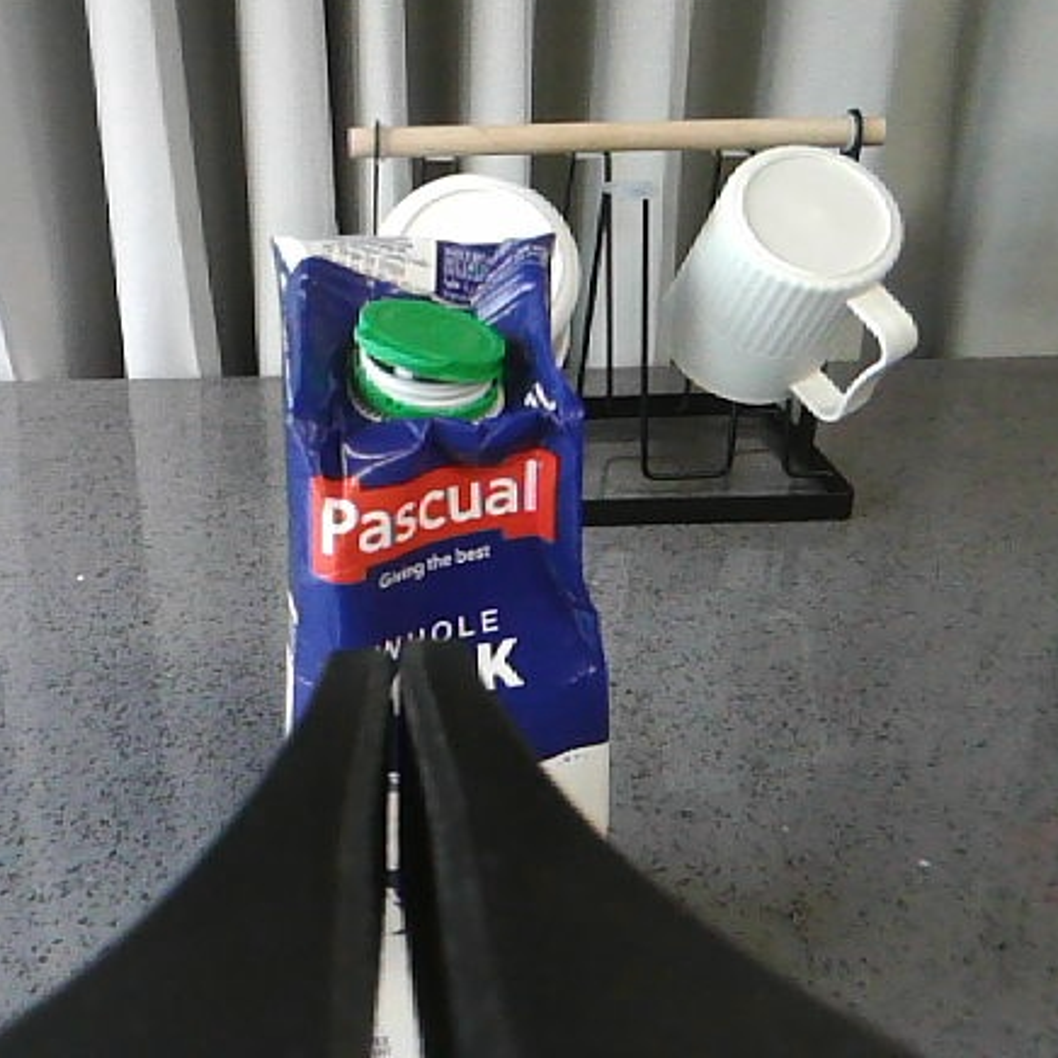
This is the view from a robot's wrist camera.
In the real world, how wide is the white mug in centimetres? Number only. 9.8
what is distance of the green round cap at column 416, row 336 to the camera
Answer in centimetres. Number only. 23.2
